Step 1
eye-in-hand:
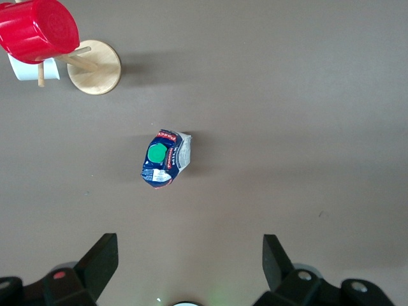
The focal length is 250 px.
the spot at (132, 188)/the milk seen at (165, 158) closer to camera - The milk seen at (165, 158).
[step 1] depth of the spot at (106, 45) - 57.2 cm.
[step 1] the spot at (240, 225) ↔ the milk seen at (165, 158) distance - 33.8 cm.
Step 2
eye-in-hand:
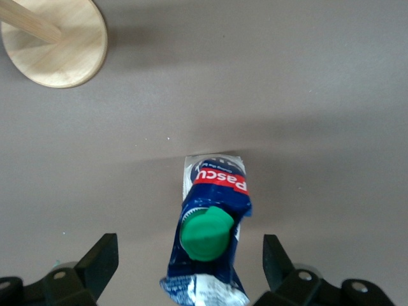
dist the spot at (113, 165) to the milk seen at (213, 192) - 21.9 cm.
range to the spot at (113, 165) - 34.0 cm.
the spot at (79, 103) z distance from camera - 32.5 cm.
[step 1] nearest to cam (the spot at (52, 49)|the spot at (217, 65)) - The spot at (52, 49).
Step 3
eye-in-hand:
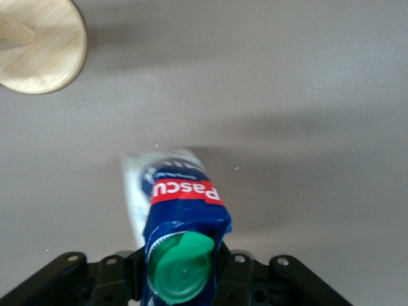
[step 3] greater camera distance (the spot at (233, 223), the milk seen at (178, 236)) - The spot at (233, 223).
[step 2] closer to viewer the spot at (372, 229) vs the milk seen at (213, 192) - The milk seen at (213, 192).
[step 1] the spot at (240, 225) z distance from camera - 66.9 cm.
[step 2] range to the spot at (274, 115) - 33.1 cm.
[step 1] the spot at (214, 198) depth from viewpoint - 65.4 cm.
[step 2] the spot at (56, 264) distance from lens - 36.7 cm.
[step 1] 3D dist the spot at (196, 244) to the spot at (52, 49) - 55.4 cm.
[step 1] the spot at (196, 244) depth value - 68.0 cm.
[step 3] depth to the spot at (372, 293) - 35.2 cm.
